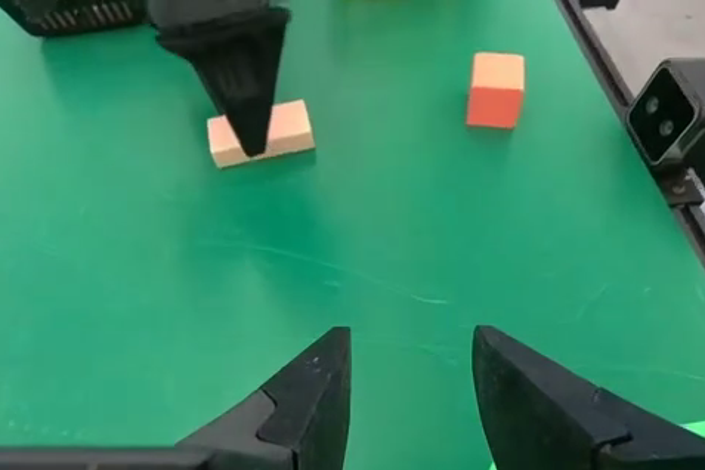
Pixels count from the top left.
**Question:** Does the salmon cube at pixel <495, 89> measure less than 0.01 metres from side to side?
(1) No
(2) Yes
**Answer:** 1

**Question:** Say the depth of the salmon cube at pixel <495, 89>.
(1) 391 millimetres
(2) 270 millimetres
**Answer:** 2

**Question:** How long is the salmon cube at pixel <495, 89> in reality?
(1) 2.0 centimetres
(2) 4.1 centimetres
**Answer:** 2

